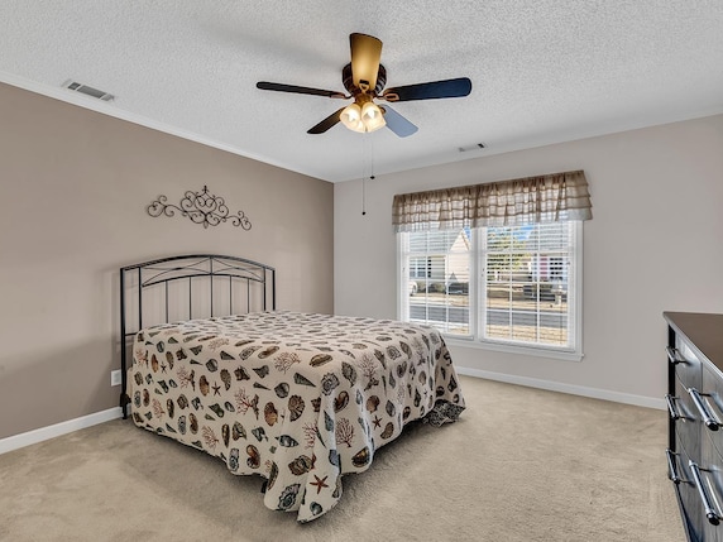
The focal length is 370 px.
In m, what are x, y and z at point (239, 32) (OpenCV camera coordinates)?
(-0.67, -1.31, 2.06)

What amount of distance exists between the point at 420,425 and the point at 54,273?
2.95m

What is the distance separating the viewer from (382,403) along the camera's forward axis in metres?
2.31

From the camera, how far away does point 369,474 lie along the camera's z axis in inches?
87.5

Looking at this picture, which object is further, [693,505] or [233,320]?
[233,320]

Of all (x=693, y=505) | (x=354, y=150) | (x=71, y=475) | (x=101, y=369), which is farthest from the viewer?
(x=354, y=150)

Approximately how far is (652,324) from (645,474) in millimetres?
1547

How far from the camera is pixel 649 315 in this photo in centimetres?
326

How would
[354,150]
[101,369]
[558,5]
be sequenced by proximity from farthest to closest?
[354,150] > [101,369] > [558,5]

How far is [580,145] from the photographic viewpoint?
11.7 ft

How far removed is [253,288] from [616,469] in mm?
3550

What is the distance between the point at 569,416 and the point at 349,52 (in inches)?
125

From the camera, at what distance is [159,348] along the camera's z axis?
8.86 feet

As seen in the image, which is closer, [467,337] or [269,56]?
[269,56]

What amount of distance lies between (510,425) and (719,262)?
213 cm

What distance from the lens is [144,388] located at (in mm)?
2816

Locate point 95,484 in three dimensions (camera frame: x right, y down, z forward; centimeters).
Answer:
(-149, 120, 210)

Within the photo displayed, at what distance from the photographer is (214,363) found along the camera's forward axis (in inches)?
92.2

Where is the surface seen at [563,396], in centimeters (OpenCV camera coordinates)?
(192, 119, 356)

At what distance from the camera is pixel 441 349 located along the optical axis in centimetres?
305

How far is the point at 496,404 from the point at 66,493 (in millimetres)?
3084

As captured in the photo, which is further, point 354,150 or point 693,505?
point 354,150

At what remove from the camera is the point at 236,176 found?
13.2ft
